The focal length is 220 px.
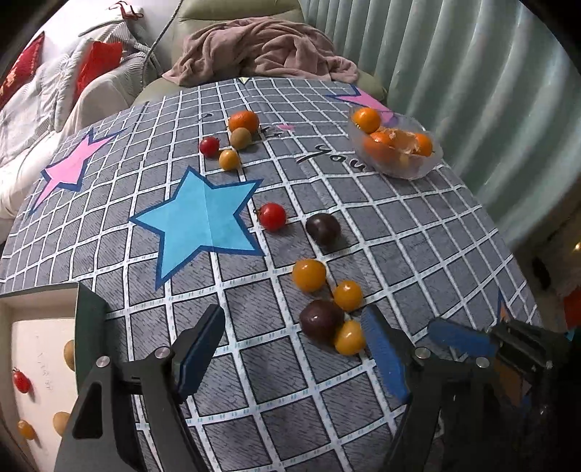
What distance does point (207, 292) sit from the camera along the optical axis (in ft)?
0.480

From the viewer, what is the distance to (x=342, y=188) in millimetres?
214

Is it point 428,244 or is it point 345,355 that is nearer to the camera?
point 345,355

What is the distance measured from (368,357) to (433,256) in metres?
0.116

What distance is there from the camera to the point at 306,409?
112 millimetres

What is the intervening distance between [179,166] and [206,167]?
3.3 centimetres

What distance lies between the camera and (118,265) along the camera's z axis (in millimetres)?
147

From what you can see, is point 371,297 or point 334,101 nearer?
point 371,297

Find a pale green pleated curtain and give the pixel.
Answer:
(472,73)

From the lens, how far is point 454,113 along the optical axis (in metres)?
0.472

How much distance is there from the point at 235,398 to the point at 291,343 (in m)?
0.052

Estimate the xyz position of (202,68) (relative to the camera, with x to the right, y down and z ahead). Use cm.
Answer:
(-30.4, -60.8, 52.6)

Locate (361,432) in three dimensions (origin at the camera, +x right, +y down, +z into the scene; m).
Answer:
(0.044, 0.119, 0.103)

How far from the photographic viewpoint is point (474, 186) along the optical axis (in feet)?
1.653

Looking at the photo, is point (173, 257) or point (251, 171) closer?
point (173, 257)

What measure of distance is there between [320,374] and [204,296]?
0.307ft

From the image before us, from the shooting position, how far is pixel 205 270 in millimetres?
155

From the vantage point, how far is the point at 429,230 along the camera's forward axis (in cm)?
20.1

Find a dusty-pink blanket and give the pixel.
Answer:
[264,50]
